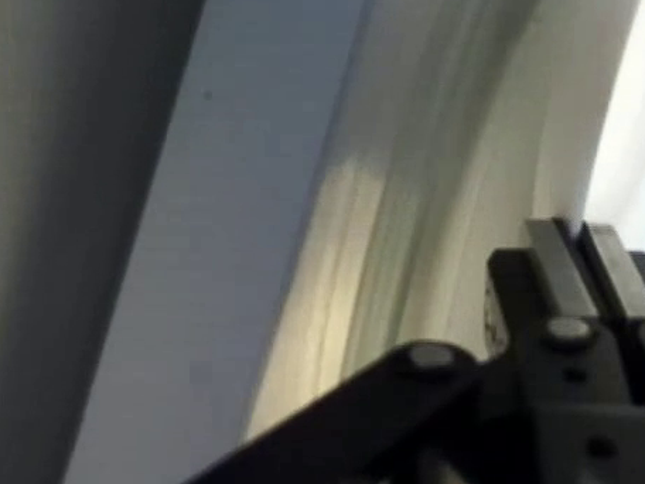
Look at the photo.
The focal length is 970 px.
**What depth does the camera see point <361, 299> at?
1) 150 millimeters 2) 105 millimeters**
1

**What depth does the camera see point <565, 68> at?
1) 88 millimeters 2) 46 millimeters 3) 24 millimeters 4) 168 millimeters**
4

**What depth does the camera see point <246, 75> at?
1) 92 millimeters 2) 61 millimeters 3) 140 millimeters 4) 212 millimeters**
3

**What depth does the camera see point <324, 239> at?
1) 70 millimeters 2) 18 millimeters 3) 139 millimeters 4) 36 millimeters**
3

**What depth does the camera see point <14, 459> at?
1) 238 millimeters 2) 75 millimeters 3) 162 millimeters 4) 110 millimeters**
3

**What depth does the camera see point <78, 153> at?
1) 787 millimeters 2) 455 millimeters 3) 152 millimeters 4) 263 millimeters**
3

